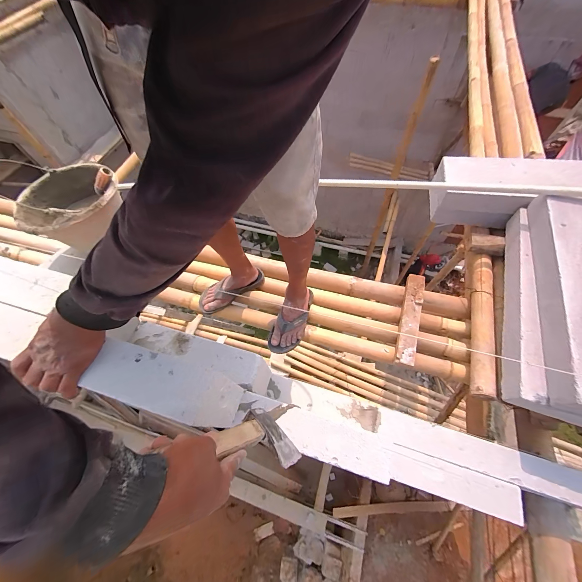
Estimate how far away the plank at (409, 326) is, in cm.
83.0
